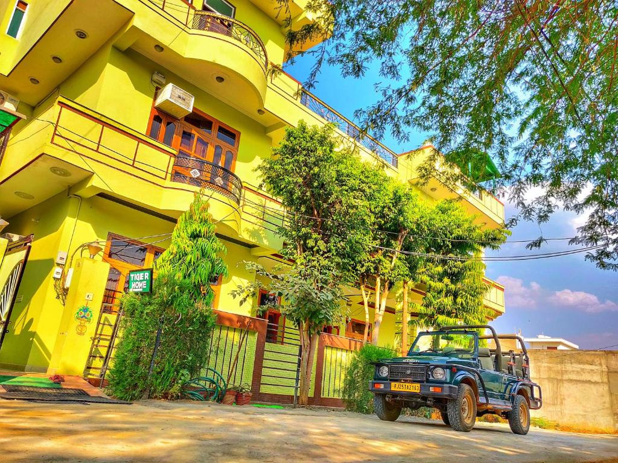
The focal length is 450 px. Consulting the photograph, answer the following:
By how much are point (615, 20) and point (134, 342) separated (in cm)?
845

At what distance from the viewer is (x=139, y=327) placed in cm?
760

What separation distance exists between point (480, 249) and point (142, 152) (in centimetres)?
1293

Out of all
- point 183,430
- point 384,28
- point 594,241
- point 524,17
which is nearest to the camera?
point 183,430

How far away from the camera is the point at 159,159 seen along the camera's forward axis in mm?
12172

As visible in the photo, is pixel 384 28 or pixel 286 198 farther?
pixel 286 198

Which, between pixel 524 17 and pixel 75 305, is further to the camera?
pixel 75 305

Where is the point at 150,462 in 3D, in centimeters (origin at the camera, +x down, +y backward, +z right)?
(143, -276, -98)

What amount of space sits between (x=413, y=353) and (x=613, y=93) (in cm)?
615

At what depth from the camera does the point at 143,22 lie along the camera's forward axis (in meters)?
12.0

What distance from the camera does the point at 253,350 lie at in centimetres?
1068

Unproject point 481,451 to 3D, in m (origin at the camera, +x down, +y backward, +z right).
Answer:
(2.55, -5.16, 1.99)

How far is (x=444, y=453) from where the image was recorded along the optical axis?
4578 mm

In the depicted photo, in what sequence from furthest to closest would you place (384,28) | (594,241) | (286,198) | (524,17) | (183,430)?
(286,198), (594,241), (384,28), (524,17), (183,430)

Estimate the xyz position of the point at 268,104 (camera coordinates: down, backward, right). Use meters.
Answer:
(-4.36, -15.32, -1.40)

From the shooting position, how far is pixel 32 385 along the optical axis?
24.3 ft

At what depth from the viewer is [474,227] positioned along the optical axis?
17.0 m

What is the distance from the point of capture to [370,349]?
11.6 m

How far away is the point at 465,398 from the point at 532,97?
5.38 metres

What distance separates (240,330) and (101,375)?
3.05 metres

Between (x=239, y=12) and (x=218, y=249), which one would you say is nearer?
(x=218, y=249)

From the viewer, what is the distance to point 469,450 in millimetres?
5141

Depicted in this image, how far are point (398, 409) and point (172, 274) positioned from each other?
5.26 m
